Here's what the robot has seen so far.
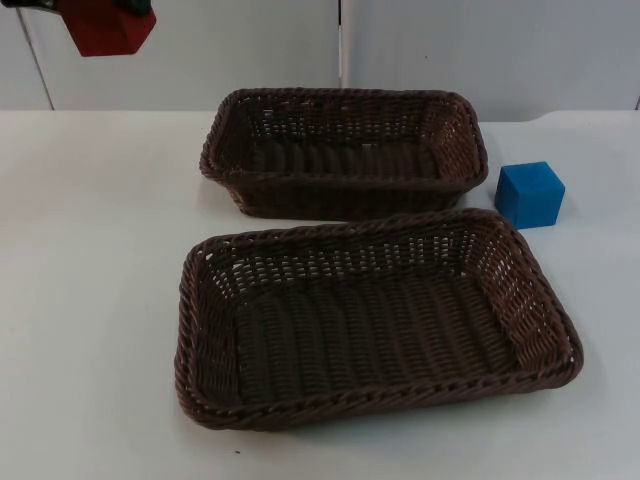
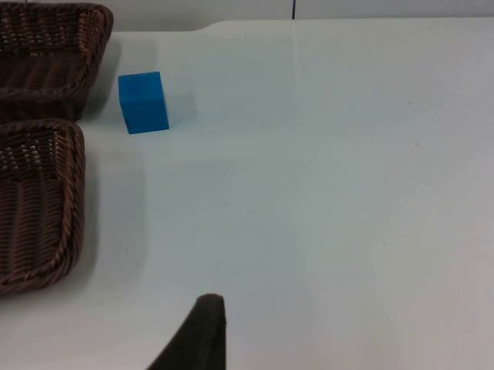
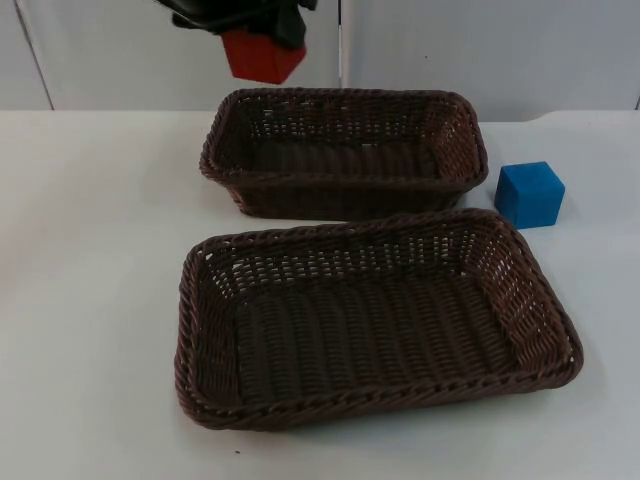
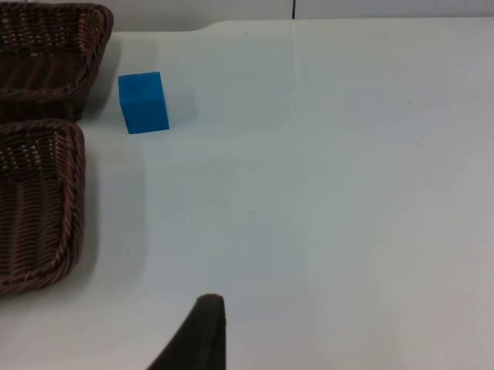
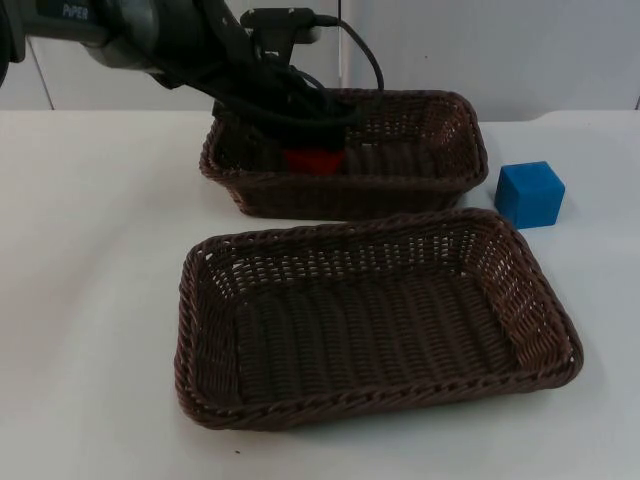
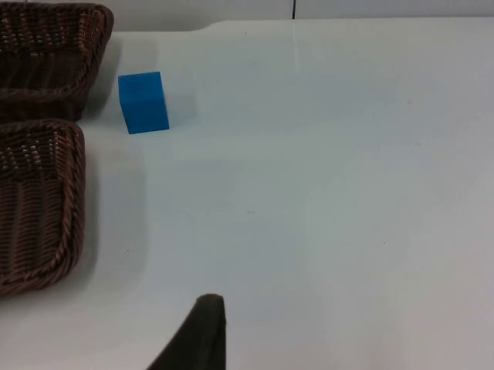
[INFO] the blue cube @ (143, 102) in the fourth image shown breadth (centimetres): 4.8
